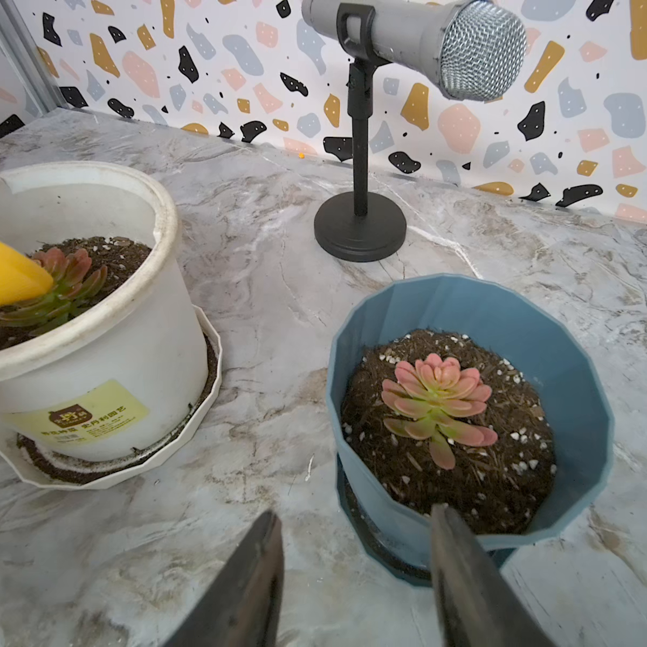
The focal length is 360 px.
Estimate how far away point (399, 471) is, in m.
0.186
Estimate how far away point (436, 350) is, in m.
0.240
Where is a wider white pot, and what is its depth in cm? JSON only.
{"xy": [103, 383], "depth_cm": 20.7}
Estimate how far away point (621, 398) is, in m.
0.318
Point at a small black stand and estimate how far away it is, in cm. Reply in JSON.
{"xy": [358, 223], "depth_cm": 41.9}
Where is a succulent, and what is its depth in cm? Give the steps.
Location: (437, 392)
Endpoints: (418, 439), (470, 368)
Apparent span = sqrt((470 - 418)^2 + (439 - 368)^2) = 88 px
True span ≈ 5.1 cm
Distance = focal length * true span / apparent span = 360 * 5.1 / 88 = 20.9 cm
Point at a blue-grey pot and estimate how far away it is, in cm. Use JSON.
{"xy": [440, 302], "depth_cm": 23.6}
